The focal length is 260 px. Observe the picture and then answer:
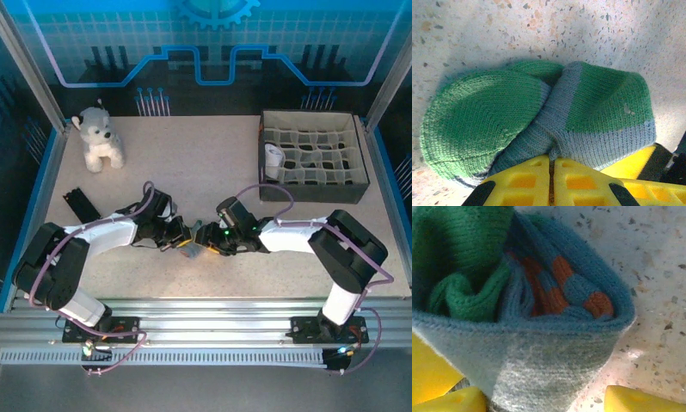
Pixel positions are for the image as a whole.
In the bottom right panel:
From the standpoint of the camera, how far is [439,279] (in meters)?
0.079

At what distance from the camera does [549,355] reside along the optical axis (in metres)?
0.066

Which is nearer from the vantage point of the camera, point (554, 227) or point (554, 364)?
point (554, 364)

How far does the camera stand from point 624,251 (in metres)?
0.085

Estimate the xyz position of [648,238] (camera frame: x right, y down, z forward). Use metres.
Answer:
(0.030, -0.022, 0.078)

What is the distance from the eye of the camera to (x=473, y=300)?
7.5cm

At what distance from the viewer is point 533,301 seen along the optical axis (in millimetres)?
89

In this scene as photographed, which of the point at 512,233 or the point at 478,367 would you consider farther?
the point at 512,233

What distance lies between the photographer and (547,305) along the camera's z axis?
0.090 m

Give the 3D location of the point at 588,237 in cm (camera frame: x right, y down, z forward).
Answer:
(1.4, -2.6, 9.2)

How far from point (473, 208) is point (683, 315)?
70mm

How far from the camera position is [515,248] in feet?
0.325

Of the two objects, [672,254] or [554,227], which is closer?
[672,254]

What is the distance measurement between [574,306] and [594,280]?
0.038 feet

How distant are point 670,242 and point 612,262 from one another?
0.065ft

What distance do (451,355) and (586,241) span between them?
60 millimetres

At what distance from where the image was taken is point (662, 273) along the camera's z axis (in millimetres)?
79

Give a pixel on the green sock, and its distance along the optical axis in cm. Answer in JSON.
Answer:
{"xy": [455, 230], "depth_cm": 7.4}
